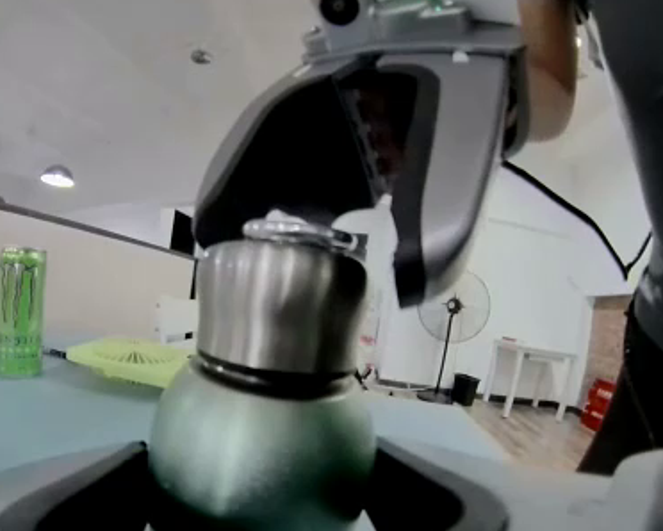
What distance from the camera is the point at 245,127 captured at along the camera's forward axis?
10.3 cm

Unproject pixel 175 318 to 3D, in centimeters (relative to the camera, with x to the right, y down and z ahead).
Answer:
(-45.9, 15.0, 69.2)

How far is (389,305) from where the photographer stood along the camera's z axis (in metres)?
3.249

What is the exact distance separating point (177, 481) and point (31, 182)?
8019 mm

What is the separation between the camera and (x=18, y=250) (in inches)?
6.32

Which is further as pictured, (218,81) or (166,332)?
(218,81)

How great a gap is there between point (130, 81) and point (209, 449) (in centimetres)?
467.9

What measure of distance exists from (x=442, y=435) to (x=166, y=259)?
0.987 m

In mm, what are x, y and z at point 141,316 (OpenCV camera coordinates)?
(-640, 160, 745)

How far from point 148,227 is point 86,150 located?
213.7 centimetres

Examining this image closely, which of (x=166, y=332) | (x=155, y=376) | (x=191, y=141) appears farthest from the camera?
(x=191, y=141)

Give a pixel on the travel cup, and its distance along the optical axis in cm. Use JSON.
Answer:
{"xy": [255, 448], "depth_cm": 6.4}

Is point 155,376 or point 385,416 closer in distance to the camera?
point 155,376

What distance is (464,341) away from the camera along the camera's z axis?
298.3cm

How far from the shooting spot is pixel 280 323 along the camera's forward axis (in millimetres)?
74

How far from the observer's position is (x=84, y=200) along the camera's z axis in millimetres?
3918

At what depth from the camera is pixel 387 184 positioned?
161 mm

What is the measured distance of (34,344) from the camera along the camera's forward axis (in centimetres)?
16.8
